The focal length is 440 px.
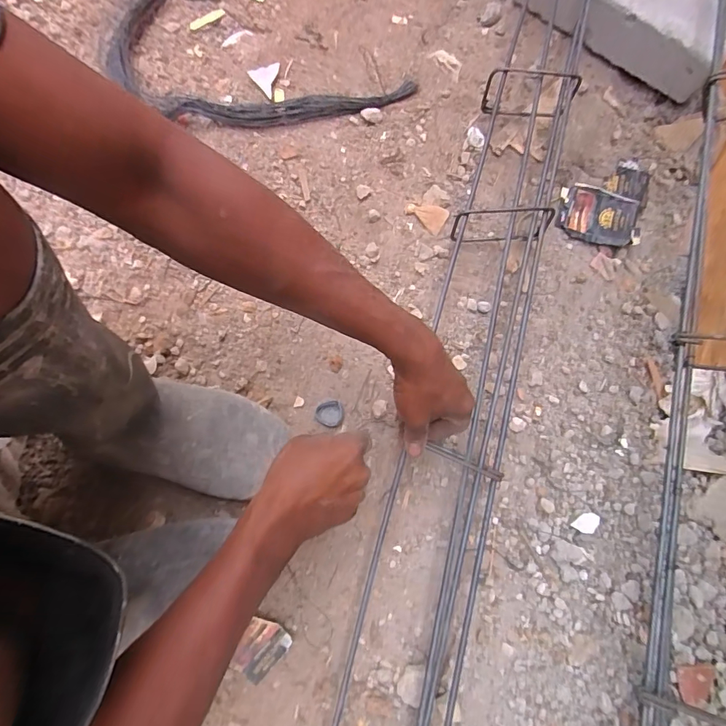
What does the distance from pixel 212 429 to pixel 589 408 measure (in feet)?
1.48

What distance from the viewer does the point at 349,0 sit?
27.20 inches

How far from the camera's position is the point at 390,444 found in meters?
0.53

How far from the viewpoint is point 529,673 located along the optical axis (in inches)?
18.55

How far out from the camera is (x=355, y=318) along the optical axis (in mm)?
352

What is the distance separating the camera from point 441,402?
1.320 ft

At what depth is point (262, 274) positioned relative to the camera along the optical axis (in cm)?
32.7

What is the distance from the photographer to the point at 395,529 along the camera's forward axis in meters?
0.51

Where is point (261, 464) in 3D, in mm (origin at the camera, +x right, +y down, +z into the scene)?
(-110, 110, 474)

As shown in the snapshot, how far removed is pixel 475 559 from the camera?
1.637 ft

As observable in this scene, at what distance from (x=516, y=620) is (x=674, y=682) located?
6.42 inches

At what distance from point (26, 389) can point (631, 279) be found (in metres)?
0.65

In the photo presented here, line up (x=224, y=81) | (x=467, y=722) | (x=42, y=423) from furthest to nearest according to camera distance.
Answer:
(x=224, y=81) → (x=467, y=722) → (x=42, y=423)

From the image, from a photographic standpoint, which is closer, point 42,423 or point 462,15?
point 42,423

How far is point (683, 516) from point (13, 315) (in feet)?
2.09

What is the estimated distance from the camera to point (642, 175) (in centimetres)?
59.6

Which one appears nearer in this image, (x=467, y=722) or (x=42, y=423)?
(x=42, y=423)

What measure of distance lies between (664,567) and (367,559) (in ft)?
1.09

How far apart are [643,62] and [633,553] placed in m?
0.64

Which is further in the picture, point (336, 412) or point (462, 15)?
point (462, 15)

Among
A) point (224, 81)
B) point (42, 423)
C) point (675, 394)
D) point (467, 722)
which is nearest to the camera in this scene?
point (42, 423)

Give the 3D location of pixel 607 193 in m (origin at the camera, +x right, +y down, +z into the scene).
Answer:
(0.329, -0.228, 0.592)

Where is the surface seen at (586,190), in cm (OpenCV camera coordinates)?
(30.2, -23.4, 59.2)
